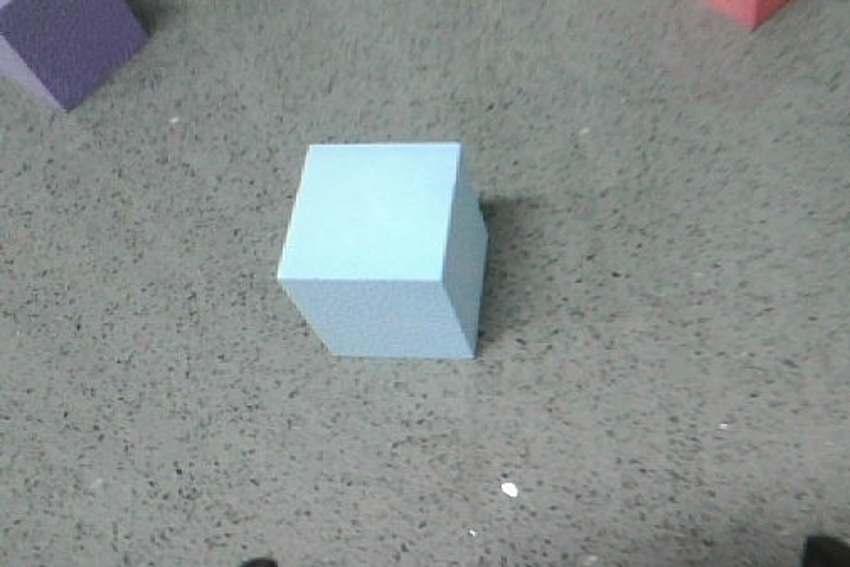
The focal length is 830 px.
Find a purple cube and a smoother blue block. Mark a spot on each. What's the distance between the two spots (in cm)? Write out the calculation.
Purple cube: at (61, 46), depth ≈ 41.0 cm
Smoother blue block: at (382, 259), depth ≈ 29.1 cm
Offset across the image ≈ 21.6 cm
Depth offset = 41.0 - 29.1 = 11.9 cm
Straight-line distance = √(offset across the image² + depth offset²) = √(21.6² + 11.9²) = 24.7 cm
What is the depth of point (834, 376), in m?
0.316
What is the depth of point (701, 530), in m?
0.296
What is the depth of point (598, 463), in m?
0.312
